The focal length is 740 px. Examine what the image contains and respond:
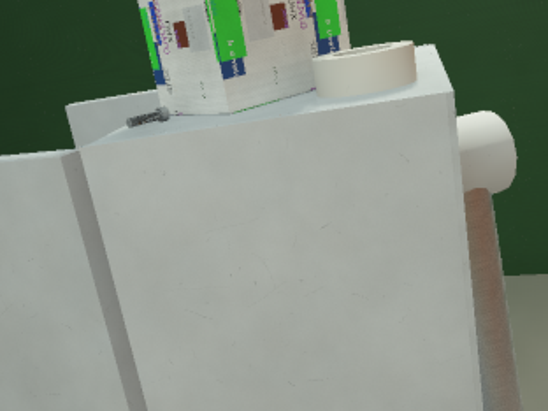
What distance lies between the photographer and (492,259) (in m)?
0.751

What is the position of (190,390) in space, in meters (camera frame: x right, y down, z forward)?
(-0.045, 0.100, 0.395)

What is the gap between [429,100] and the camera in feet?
1.091

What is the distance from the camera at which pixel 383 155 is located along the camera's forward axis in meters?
0.343

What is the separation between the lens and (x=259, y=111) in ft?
1.257

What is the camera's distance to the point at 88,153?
1.203 feet

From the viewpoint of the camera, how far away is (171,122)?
0.406m

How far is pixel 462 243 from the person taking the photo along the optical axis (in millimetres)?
351

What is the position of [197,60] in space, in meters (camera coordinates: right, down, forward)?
(-0.040, -0.076, 0.397)

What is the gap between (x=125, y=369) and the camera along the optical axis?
1.287 ft

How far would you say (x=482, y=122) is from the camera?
743mm
